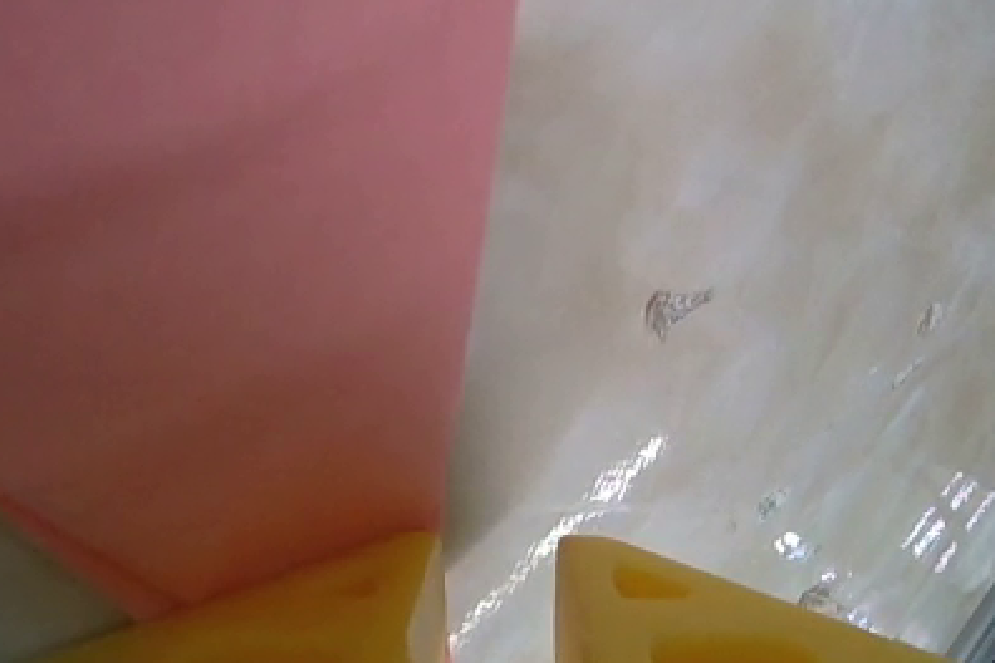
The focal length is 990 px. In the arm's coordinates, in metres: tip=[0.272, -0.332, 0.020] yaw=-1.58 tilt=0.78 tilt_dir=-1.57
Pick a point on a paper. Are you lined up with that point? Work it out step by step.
Paper: pixel (129, 61)
Where the gripper would land if lowered straight down: (459, 551)
Error right in the picture ≈ -0.026 m
Error up in the picture ≈ 0.055 m
Picture right, in the arm's axes = (cos(yaw), sin(yaw)) = (cos(-1.58), sin(-1.58)) = (-0.009, -1.000)
Picture up, in the arm's axes = (-sin(yaw), cos(yaw)) = (1.000, -0.009)
Move = error right × picture right + error up × picture up = -0.026 × (-0.009, -1.000) + 0.055 × (1.000, -0.009) = (0.055, 0.026) m
Goal = tip + move = (0.272, -0.332) + (0.055, 0.026) = (0.327, -0.306) m
Distance to move = √(0.055² + 0.026²) = 0.061 m
Lined up (within 0.02 m)? 0.061 ≥ 0.02, so no
